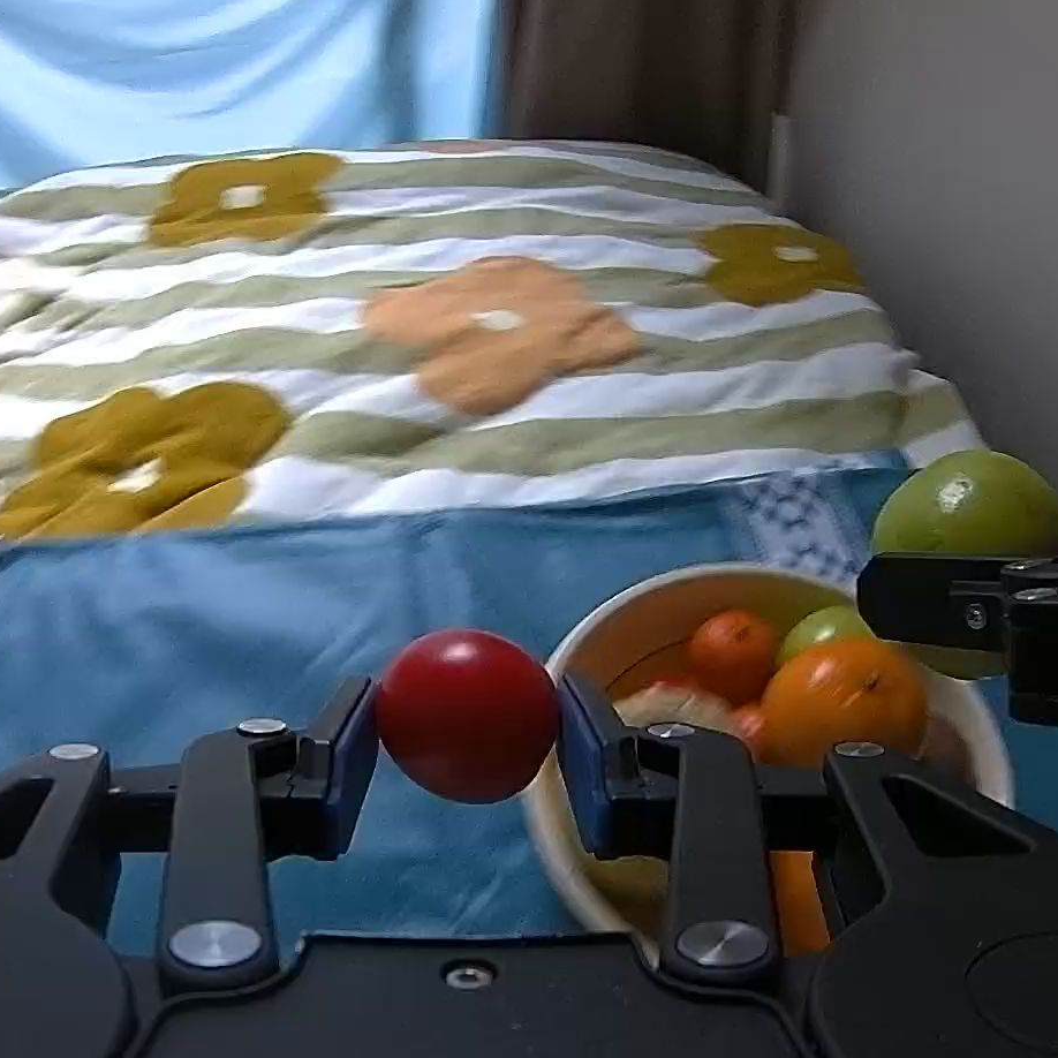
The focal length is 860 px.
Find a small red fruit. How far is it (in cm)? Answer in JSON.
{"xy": [468, 715], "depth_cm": 13.0}
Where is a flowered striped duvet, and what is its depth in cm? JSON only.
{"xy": [370, 326], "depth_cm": 89.7}
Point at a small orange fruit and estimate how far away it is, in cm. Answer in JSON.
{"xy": [733, 655], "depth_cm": 33.8}
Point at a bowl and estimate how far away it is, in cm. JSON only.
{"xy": [595, 626], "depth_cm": 34.6}
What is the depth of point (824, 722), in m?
0.265
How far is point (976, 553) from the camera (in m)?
0.161
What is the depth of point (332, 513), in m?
0.709
